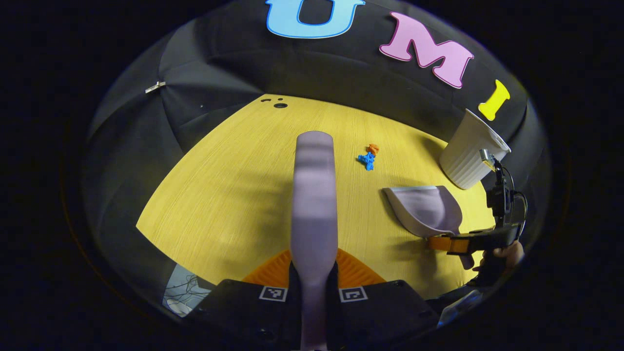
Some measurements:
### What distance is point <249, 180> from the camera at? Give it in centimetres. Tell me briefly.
Point <249, 180> appears at a camera distance of 29.6 cm.

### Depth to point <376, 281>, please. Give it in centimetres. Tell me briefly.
Point <376, 281> lies at roughly 7.8 cm from the camera.

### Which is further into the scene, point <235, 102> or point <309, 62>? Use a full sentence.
In terms of distance to the camera, between point <235, 102> and point <309, 62> the larger belongs to point <235, 102>.

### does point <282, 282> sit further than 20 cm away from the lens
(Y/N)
N.

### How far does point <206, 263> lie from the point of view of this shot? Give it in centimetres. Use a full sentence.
Seen from the camera, point <206, 263> lies at a depth of 17.1 cm.

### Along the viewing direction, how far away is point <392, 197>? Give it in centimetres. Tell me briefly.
Point <392, 197> lies at roughly 29.2 cm from the camera.

